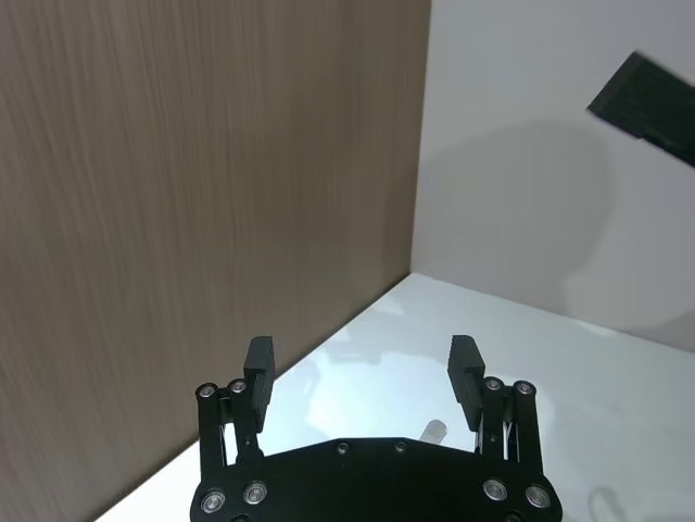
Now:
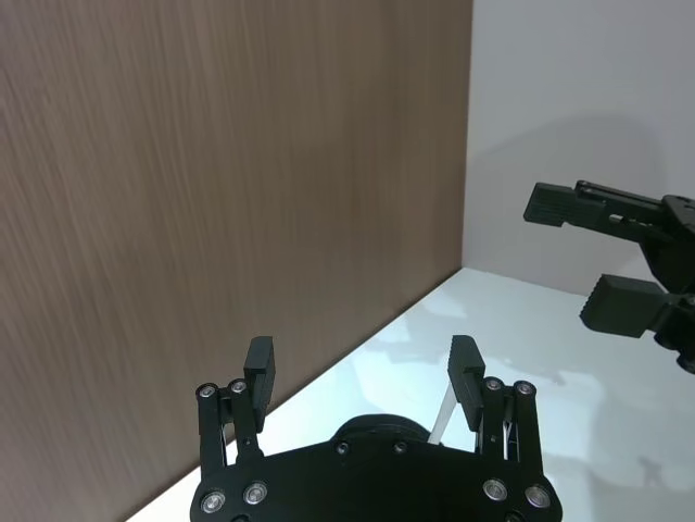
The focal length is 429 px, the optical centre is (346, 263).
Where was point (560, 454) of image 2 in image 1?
hidden
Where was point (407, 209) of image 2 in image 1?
[358, 211]
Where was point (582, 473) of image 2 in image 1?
hidden
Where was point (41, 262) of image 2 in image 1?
out of view
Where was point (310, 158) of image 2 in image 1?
[249, 150]
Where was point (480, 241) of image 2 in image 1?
[431, 246]
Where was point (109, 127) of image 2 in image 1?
out of view
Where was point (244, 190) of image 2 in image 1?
[166, 186]
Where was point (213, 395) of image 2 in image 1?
on the gripper
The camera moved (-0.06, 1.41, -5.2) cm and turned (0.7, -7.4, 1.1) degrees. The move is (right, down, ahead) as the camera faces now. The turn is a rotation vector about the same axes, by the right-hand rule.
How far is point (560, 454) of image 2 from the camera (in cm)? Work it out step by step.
In image 1: hidden, so can't triangulate
Estimated depth ~ 38.7 cm
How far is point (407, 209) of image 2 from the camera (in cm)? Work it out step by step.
In image 1: (358, 211)
Lens distortion: small
Without the rotation = (358, 211) rotated by (-0.7, 7.4, -1.1) degrees = (413, 215)
Parallax in x = 413 - 407 = 6 px, too small to triangulate
Estimated depth ~ 58.8 cm
